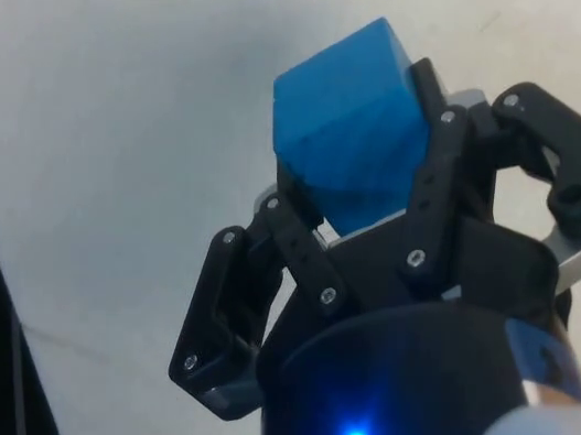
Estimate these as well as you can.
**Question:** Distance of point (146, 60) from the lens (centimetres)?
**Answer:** 37.1 centimetres

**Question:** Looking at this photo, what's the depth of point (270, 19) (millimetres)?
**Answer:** 352 millimetres

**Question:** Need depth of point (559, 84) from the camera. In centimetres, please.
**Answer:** 36.8 centimetres

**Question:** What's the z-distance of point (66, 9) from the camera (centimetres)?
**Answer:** 35.4 centimetres

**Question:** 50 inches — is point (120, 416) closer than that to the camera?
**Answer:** Yes

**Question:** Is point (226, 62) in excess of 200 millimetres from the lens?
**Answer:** Yes

